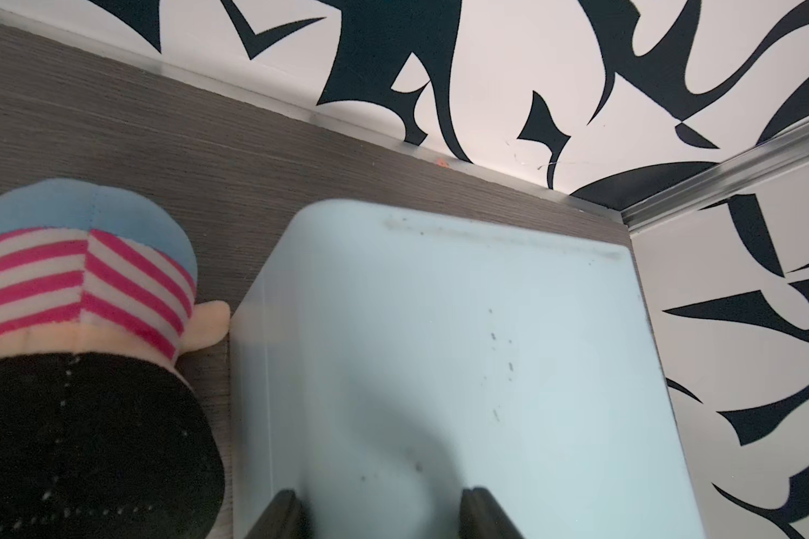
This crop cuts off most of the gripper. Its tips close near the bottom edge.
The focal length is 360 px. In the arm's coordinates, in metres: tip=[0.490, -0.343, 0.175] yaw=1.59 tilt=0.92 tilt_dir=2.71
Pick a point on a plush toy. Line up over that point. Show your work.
Plush toy: at (37, 468)
Going straight down, the gripper lands at: (374, 512)
Offset right in the image ≈ -0.083 m
Offset up in the image ≈ 0.011 m
Image right, in the arm's axes = (cos(yaw), sin(yaw)) = (cos(1.59), sin(1.59)) = (-0.019, 1.000)
Image up, in the arm's axes = (-sin(yaw), cos(yaw)) = (-1.000, -0.019)
Move = offset right × image right + offset up × image up = -0.083 × (-0.019, 1.000) + 0.011 × (-1.000, -0.019) = (-0.009, -0.083) m
Target = tip + move = (0.490, -0.343) + (-0.009, -0.083) = (0.481, -0.426) m
Distance to move = √((-0.009)² + (-0.083)²) = 0.083 m
Lined up already (within 0.02 m)? 0.083 ≥ 0.02, so no
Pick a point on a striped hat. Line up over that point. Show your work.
Striped hat: at (76, 252)
Going straight down, the gripper lands at: (374, 512)
Offset right in the image ≈ -0.091 m
Offset up in the image ≈ 0.085 m
Image right, in the arm's axes = (cos(yaw), sin(yaw)) = (cos(1.59), sin(1.59)) = (-0.019, 1.000)
Image up, in the arm's axes = (-sin(yaw), cos(yaw)) = (-1.000, -0.019)
Move = offset right × image right + offset up × image up = -0.091 × (-0.019, 1.000) + 0.085 × (-1.000, -0.019) = (-0.083, -0.093) m
Target = tip + move = (0.490, -0.343) + (-0.083, -0.093) = (0.407, -0.436) m
Distance to move = √((-0.083)² + (-0.093)²) = 0.125 m
Lined up already (within 0.02 m)? 0.125 ≥ 0.02, so no
